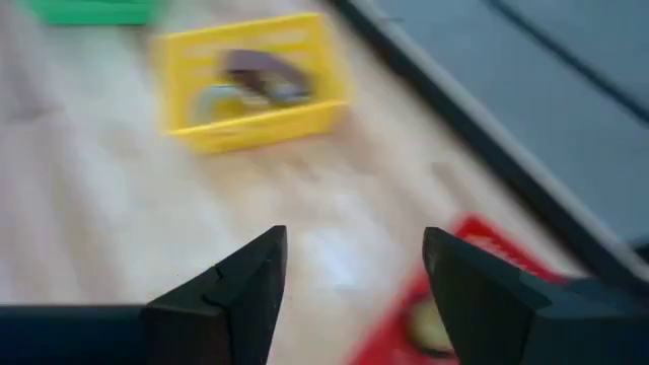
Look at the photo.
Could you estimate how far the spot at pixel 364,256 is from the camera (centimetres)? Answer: 27.6 cm.
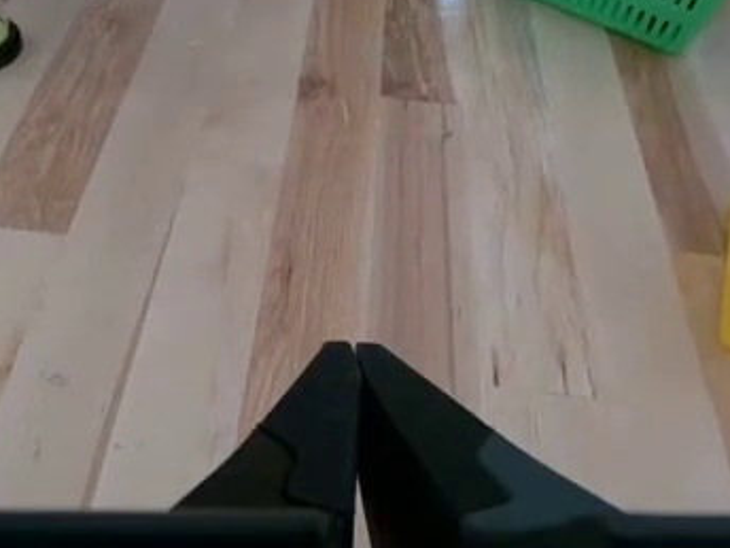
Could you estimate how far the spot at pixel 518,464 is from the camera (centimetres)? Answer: 7.0 cm.
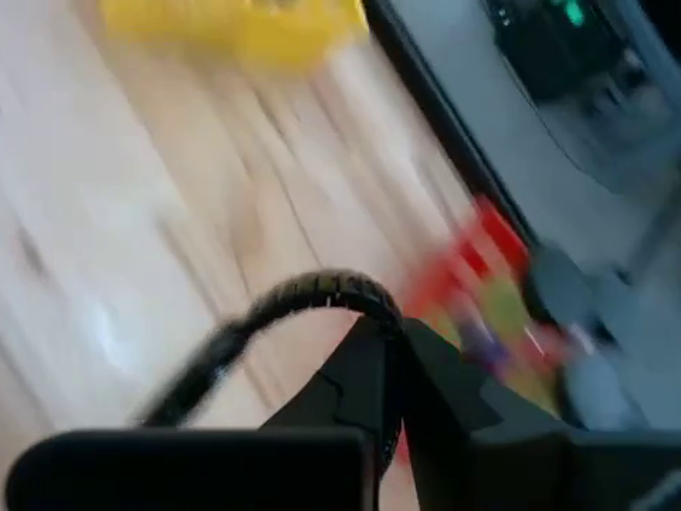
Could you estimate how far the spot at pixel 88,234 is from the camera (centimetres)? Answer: 20.7 cm.
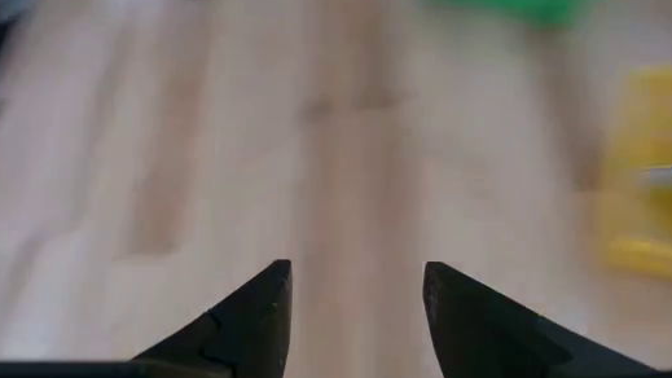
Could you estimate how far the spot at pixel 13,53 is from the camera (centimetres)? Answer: 42.5 cm.
